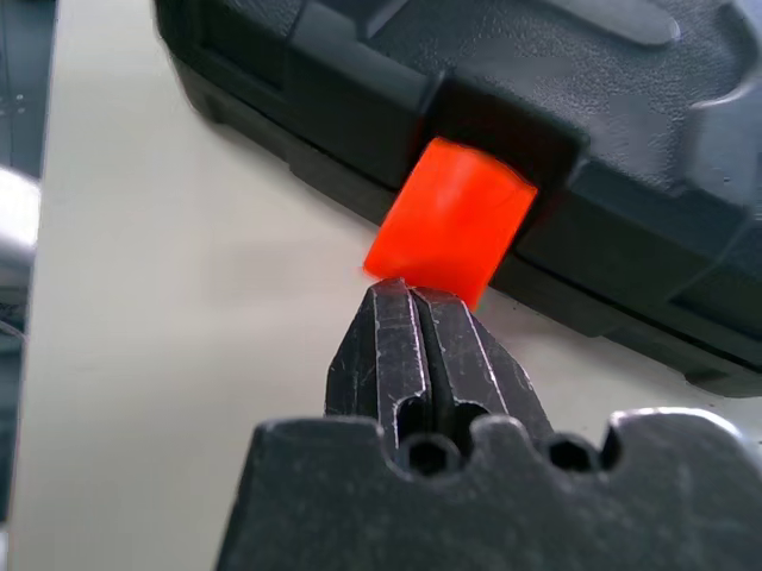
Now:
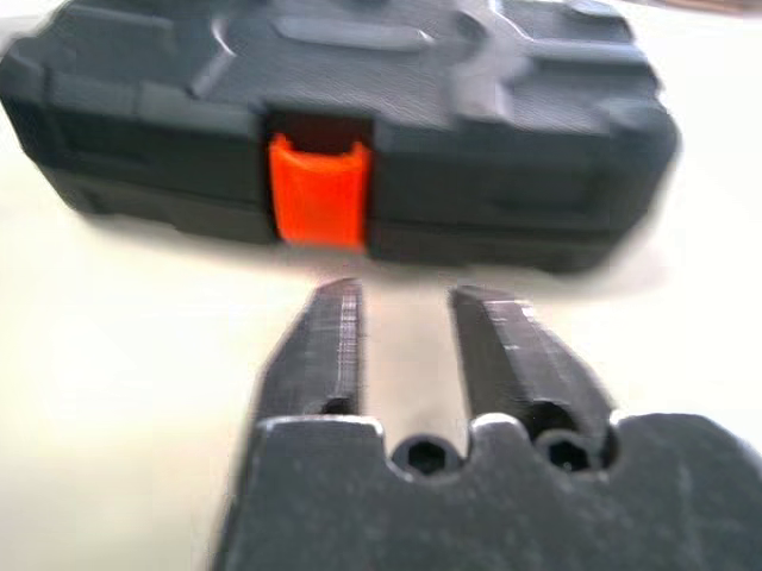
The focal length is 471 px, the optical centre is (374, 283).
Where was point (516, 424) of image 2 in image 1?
on the gripper
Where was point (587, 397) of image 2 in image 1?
on the gripper
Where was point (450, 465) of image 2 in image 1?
on the gripper
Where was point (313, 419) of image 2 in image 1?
on the gripper
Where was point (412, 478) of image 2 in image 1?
on the gripper
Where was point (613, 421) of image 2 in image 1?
on the gripper
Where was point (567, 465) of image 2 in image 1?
on the gripper
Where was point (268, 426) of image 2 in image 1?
on the gripper
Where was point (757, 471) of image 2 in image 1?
on the gripper
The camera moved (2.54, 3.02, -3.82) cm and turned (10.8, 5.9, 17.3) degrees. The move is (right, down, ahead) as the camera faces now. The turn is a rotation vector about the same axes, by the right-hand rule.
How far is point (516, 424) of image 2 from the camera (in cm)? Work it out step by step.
In image 1: it moves with the camera, so can't triangulate
Depth by eye ≈ 6.1 cm
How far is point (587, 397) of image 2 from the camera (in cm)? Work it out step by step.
In image 1: it moves with the camera, so can't triangulate
Depth by eye ≈ 6.7 cm
